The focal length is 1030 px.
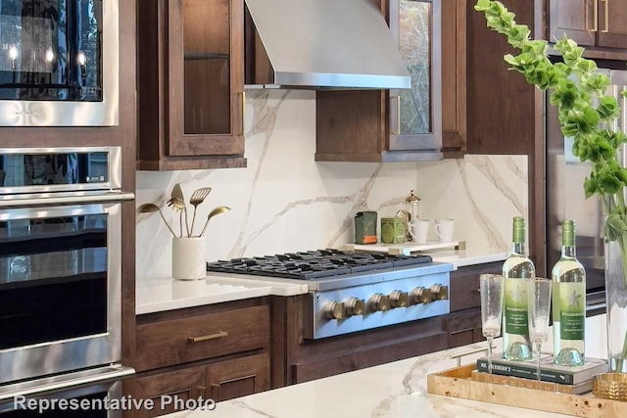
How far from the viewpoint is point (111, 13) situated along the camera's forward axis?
124 inches

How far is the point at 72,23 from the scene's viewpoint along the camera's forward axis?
120 inches

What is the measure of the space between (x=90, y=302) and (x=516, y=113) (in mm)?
2377

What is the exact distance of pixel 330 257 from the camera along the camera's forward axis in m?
4.29

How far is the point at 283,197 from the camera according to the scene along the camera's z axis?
177 inches

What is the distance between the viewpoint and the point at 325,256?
4344mm

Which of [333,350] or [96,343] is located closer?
[96,343]

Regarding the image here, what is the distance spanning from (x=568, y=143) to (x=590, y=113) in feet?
9.69

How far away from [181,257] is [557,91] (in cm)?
224

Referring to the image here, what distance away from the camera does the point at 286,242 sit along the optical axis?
178 inches

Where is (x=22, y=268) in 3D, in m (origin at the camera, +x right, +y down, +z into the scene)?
(-0.84, 0.17, 2.94)

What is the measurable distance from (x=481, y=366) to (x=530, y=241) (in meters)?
2.67

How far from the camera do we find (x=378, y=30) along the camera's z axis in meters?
4.35

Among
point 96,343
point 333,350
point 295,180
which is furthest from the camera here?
point 295,180

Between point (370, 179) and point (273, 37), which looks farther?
point (370, 179)

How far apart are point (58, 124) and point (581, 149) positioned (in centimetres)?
168

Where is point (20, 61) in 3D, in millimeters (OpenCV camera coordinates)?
(-834, -420, 2916)

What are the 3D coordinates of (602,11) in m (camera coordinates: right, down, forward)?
(1.40, -0.96, 4.95)

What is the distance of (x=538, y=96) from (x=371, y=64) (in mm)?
886

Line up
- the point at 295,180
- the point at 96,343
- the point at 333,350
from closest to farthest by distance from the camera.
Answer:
the point at 96,343 < the point at 333,350 < the point at 295,180

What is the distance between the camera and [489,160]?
189 inches

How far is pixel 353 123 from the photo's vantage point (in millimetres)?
4516

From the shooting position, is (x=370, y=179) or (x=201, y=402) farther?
(x=370, y=179)
